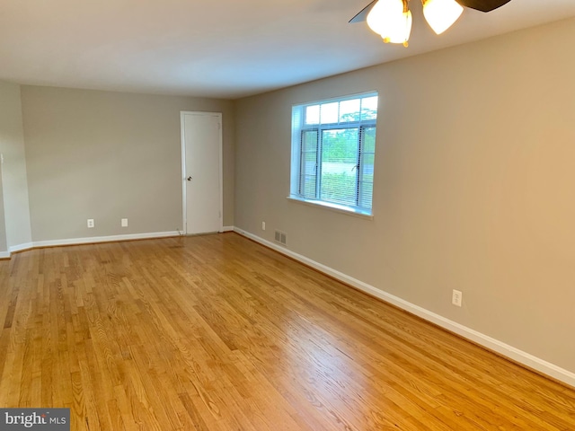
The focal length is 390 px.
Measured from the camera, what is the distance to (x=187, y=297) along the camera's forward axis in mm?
3857

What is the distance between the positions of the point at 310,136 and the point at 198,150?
92.3 inches

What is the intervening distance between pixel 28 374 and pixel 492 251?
3.24 metres

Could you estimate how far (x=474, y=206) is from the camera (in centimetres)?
297

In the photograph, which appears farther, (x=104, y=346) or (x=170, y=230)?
(x=170, y=230)

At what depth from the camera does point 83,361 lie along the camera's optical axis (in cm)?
266

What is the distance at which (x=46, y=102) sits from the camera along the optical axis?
5.37m

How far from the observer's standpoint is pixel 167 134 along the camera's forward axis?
623cm

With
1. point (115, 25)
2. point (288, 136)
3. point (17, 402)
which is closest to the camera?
point (17, 402)

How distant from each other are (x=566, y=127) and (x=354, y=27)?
1.46 m

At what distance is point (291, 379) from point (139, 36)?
2617 mm

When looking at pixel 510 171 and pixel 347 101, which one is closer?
pixel 510 171

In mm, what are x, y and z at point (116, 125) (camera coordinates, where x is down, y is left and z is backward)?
(-1343, 2545, -5863)

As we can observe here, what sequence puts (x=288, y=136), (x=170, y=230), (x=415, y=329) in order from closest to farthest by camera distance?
(x=415, y=329) → (x=288, y=136) → (x=170, y=230)

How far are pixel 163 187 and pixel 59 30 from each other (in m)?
3.68

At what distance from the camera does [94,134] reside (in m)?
5.74

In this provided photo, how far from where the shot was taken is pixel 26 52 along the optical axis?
3406mm

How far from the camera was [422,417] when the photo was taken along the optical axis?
2.14 metres

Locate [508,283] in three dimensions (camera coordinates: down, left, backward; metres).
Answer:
(0.48, -1.56, -2.79)

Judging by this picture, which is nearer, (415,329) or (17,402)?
(17,402)

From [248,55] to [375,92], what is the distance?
126 centimetres

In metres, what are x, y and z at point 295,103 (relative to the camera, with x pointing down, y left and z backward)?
(-1.44, -0.10, -5.06)

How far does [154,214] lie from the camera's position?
633 cm
